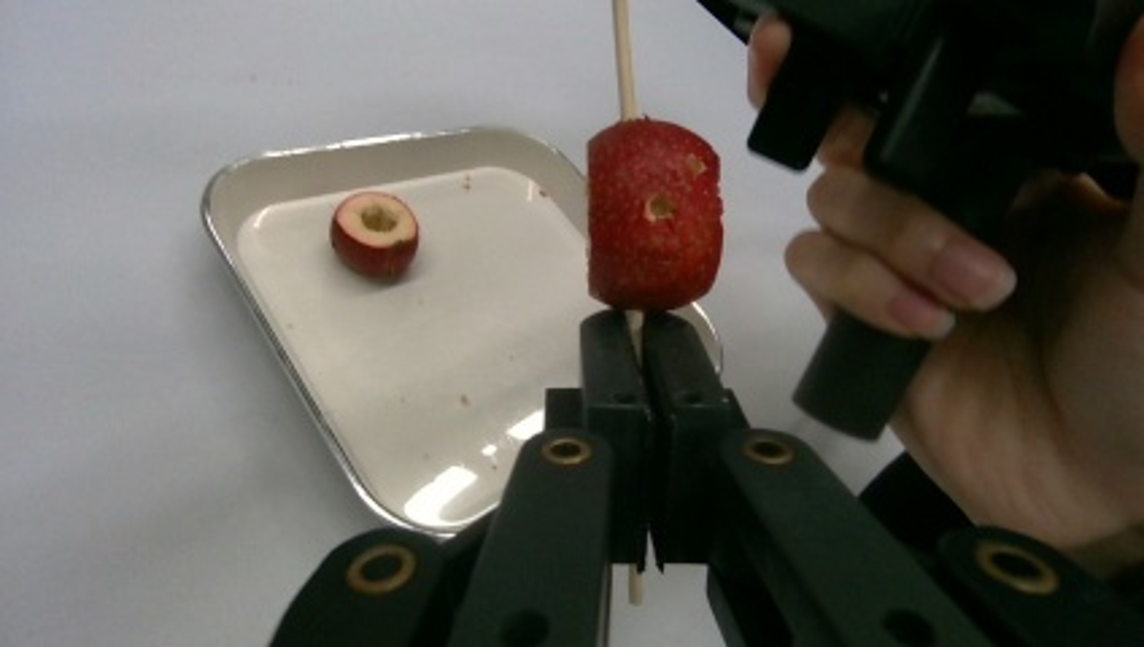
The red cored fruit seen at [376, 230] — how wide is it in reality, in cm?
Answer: 2.8cm
